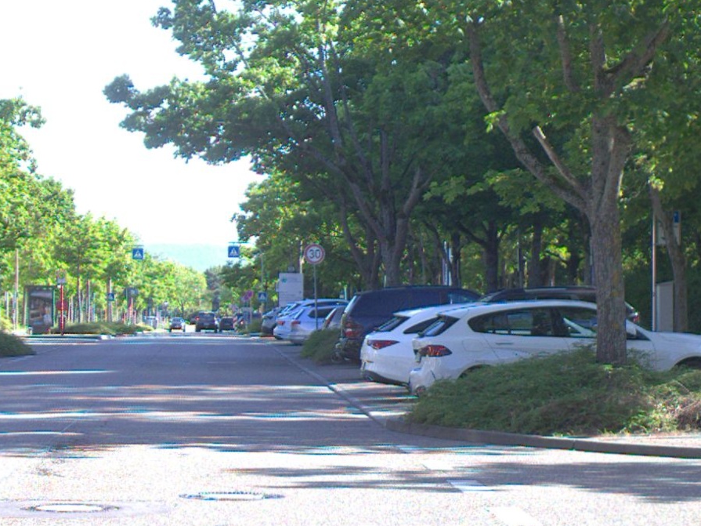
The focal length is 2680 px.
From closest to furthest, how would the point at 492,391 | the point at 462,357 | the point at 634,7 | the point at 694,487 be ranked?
the point at 694,487, the point at 634,7, the point at 492,391, the point at 462,357

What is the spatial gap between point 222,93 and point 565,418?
36.4 meters

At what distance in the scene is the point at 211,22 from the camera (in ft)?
213

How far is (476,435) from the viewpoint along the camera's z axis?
30.0 meters

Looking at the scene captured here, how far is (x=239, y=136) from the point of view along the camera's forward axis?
221 ft

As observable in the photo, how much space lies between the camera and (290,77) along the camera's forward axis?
65050 mm

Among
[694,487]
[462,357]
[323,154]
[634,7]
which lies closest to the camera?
[694,487]

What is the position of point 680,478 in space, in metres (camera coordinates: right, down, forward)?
(2.86, 1.86, 23.35)

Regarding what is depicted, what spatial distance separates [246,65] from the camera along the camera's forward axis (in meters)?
67.0

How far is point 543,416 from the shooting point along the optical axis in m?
29.4

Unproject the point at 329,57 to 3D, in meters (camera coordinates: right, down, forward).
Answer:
(-0.53, -5.12, 67.54)

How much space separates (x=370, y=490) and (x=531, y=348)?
12.6 meters

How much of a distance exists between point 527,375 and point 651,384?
5.31 ft

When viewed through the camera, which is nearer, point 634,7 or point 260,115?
point 634,7

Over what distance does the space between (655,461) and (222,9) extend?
42542mm

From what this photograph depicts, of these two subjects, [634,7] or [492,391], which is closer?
[634,7]

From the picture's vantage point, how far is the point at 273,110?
64205 mm

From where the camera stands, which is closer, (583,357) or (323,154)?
(583,357)

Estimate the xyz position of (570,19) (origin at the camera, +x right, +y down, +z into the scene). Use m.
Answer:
(2.72, -2.99, 33.44)

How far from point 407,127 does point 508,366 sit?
36523 mm

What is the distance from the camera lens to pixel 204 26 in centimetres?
6467

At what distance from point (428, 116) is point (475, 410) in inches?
1353

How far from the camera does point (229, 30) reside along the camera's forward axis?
65743 mm
